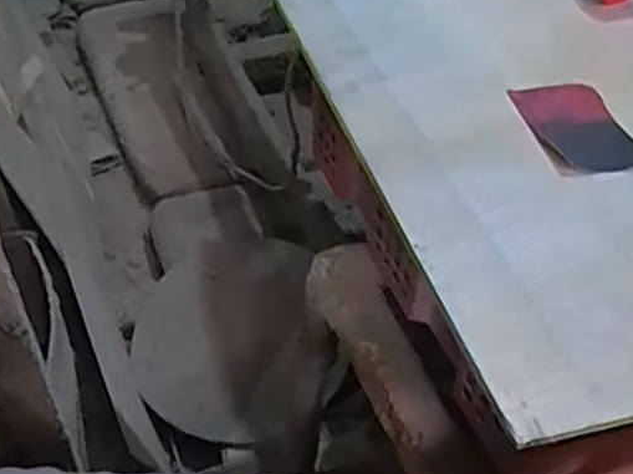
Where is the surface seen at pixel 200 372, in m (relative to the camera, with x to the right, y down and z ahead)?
(-0.168, 0.196, 1.101)

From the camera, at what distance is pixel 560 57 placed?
1.295 ft

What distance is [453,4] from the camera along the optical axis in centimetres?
43.3

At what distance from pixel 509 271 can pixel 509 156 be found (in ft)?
0.229

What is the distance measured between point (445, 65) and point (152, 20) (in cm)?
144.0

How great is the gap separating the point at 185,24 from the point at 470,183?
1.385m

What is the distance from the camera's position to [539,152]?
33.5cm

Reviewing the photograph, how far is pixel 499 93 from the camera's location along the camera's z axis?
36.7 centimetres

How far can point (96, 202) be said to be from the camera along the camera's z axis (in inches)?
55.62

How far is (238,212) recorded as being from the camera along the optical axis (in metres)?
1.291

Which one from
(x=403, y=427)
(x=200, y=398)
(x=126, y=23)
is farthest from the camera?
(x=126, y=23)

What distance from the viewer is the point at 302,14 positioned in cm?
39.9

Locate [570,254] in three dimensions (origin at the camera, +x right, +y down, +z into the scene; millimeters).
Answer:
(94, 7, 291)

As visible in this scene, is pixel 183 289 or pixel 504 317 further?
pixel 183 289

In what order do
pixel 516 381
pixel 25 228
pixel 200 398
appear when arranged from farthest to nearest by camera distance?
pixel 200 398, pixel 25 228, pixel 516 381

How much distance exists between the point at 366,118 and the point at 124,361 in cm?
86.9

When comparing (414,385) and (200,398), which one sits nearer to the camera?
(414,385)

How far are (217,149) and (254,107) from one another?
102mm

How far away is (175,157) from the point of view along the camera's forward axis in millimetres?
1400

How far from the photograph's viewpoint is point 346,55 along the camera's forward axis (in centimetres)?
37.5

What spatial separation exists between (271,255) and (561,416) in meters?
0.965

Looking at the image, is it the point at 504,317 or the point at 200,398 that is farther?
the point at 200,398

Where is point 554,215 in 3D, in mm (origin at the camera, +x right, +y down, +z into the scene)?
(93, -8, 306)
